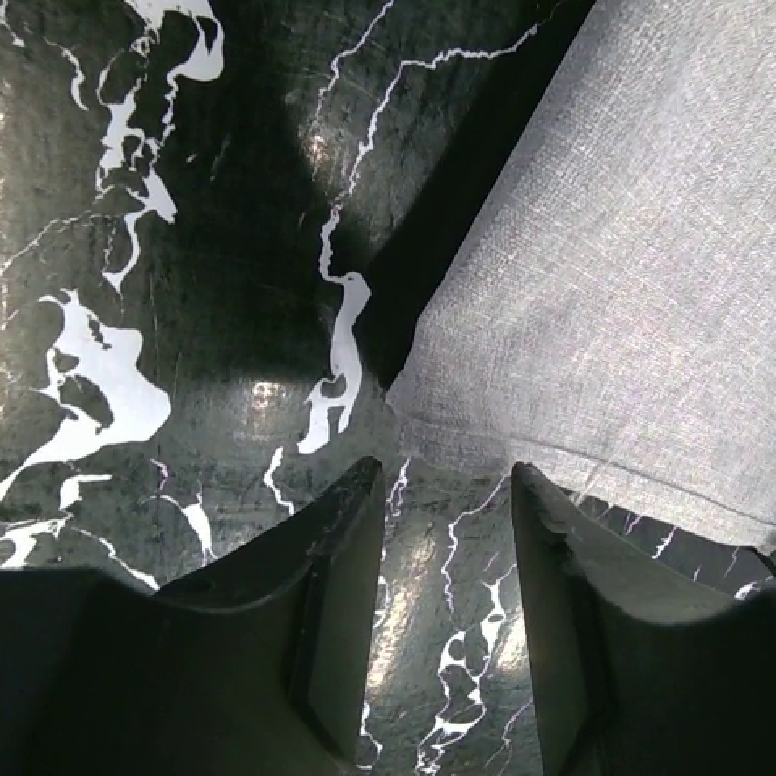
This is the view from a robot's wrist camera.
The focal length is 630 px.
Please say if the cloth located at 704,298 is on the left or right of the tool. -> Right
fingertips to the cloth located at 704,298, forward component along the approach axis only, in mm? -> 70 millimetres
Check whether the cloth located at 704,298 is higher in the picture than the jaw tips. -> Yes
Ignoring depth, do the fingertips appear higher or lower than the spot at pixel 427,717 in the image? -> Higher
